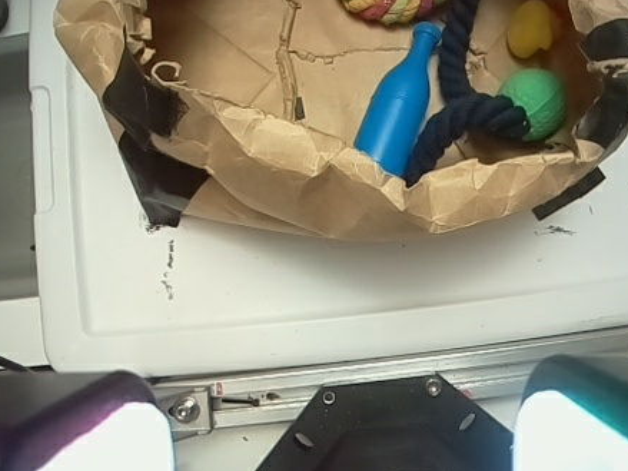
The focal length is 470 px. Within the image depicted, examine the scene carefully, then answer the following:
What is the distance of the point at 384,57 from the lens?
0.294 meters

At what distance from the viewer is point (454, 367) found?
0.278 metres

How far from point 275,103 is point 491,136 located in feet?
0.427

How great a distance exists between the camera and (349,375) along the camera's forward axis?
0.281m

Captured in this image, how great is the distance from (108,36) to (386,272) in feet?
0.622

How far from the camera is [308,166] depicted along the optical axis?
0.177 m

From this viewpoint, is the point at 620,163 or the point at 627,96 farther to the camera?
the point at 620,163

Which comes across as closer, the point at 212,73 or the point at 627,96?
the point at 627,96

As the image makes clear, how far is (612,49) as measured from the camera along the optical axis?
0.187 metres

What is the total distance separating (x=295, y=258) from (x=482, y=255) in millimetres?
113

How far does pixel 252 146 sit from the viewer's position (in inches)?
7.03

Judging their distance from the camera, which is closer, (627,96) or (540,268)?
(627,96)

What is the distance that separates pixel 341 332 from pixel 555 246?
141 mm

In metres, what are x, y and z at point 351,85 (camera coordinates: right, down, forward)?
(0.023, -0.094, 0.293)

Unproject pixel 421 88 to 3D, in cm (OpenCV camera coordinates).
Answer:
(6.3, -8.6, 27.3)

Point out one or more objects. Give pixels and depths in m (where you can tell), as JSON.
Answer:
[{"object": "duck", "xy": [531, 27], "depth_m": 0.268}, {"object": "green ball", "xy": [532, 102]}]

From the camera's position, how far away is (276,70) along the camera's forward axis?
29.5 centimetres

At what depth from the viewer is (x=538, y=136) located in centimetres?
26.0
